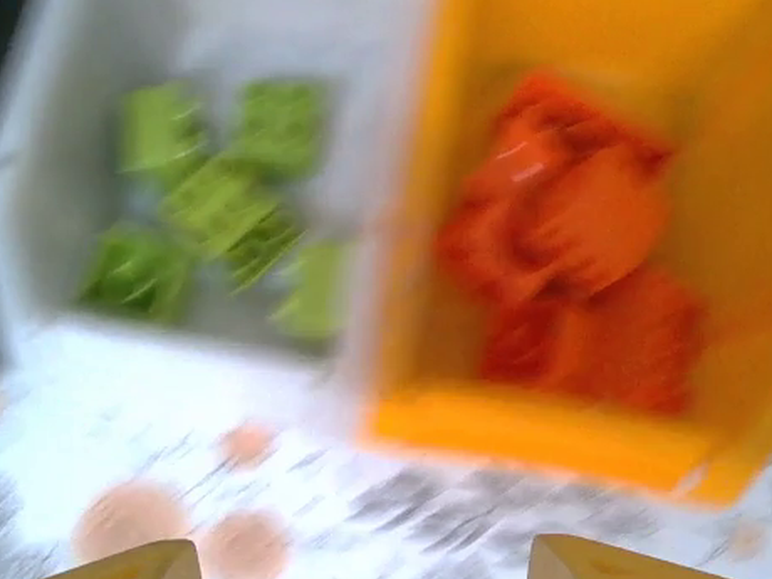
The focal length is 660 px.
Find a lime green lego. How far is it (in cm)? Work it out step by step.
Pixel: (141, 272)
Edge pixels: (93, 262), (190, 284)
Apparent size = sqrt((190 - 93)^2 + (284 - 262)^2) = 99 px
Actual size ≈ 3.5 cm
Distance = focal length * actual size / apparent size = 660 * 3.5 / 99 = 23.3 cm
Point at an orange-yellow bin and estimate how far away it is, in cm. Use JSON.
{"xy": [693, 20], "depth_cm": 22.6}
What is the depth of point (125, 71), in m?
0.25
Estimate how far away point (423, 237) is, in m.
0.18
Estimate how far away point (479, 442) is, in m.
0.20
